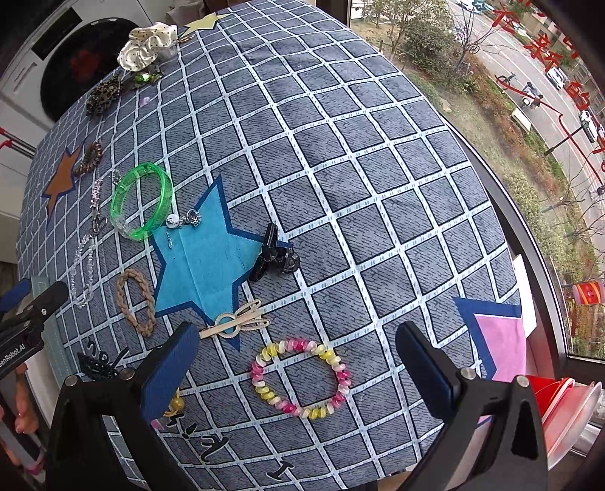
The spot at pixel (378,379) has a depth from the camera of 15.4 cm.
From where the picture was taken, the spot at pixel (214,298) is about 17.1 cm away.
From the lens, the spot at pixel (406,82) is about 18.2 cm away.
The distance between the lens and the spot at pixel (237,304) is 17.0 cm.
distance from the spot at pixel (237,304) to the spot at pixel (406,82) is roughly 28.7 cm
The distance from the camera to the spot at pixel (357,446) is 14.6 cm.
